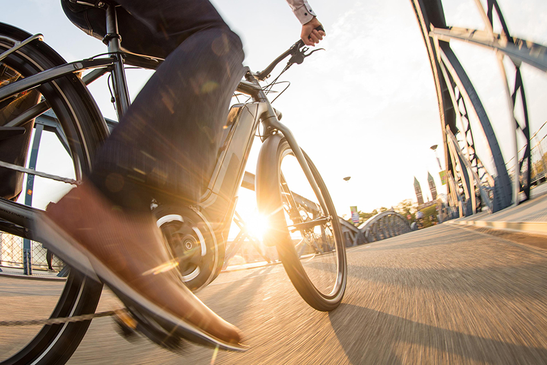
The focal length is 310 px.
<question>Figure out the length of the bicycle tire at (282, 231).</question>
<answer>approx. 25.7 inches</answer>
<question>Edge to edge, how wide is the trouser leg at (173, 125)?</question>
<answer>approx. 8.2 inches</answer>
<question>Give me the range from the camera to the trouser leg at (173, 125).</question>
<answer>approx. 25.9 inches</answer>
